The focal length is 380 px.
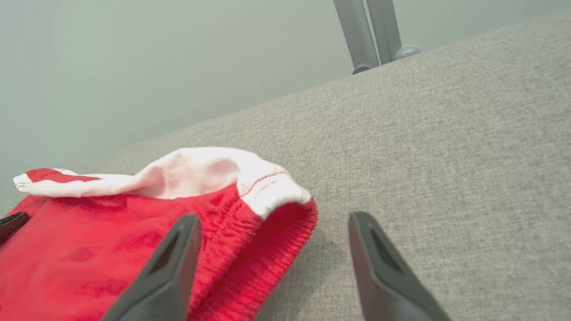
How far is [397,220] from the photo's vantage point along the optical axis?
0.157 m

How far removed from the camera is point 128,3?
22.74 inches

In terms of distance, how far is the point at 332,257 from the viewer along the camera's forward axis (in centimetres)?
15.4

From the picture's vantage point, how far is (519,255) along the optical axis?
126 millimetres

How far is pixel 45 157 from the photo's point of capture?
805mm

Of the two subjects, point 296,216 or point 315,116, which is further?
point 315,116

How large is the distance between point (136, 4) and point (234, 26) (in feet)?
0.508

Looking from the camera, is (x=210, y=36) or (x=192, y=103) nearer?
(x=210, y=36)

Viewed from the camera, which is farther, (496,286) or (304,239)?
(304,239)

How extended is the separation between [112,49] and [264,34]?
10.33 inches

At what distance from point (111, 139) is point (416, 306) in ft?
2.532

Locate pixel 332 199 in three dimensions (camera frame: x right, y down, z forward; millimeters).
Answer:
(22, 19, 181)

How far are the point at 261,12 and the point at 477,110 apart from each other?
0.435 metres

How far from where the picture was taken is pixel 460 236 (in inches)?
5.51

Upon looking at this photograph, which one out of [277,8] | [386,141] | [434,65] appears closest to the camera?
[386,141]

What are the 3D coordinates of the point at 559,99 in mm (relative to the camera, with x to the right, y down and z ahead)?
(125, -28, 180)

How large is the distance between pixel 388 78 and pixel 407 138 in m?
0.088

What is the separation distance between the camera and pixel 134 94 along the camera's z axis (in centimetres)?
67.3

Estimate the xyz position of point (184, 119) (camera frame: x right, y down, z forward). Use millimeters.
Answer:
(-188, -75, 692)

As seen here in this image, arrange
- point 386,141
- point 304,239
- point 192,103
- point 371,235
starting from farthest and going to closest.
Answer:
point 192,103, point 386,141, point 304,239, point 371,235

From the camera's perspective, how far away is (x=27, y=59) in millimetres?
660

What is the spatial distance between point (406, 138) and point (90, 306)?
17.4 cm

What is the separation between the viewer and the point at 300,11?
0.558m
